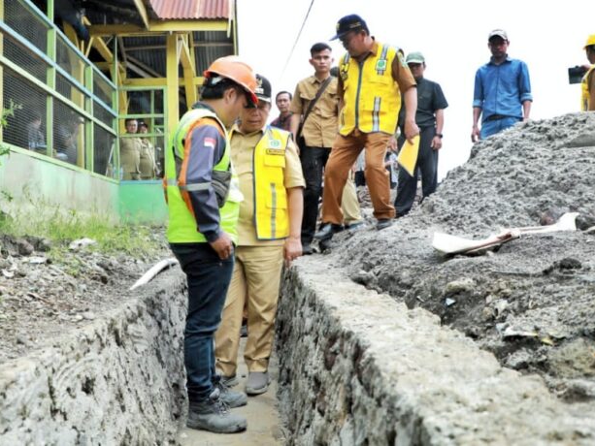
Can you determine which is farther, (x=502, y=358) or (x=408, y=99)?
(x=408, y=99)

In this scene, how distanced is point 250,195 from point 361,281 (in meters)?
0.89

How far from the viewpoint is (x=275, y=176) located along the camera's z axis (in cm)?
416

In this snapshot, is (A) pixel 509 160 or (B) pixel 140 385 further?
(A) pixel 509 160

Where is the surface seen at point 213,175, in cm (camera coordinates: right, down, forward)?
(-42, -23, 324)

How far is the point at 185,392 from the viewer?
4351mm

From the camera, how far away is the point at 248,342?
4.31 metres

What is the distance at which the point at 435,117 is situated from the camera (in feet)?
22.7

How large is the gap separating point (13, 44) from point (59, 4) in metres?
3.12

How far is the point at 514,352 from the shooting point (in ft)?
6.90

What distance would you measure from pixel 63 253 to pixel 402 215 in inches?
136

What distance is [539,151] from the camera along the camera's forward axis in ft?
19.3

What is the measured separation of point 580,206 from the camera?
4926mm

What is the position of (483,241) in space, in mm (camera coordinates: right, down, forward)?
(1022, 104, 3565)

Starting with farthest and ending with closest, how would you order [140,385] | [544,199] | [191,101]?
1. [191,101]
2. [544,199]
3. [140,385]

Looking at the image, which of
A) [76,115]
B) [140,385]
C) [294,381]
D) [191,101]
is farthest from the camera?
[191,101]

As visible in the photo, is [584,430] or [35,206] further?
[35,206]

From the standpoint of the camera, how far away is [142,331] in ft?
11.8

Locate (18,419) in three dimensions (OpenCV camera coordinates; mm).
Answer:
(-846, 597, 1980)

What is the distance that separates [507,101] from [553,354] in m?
5.33

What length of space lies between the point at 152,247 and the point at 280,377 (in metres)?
2.48

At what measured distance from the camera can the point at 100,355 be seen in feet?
9.21

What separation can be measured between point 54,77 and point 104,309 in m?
4.64
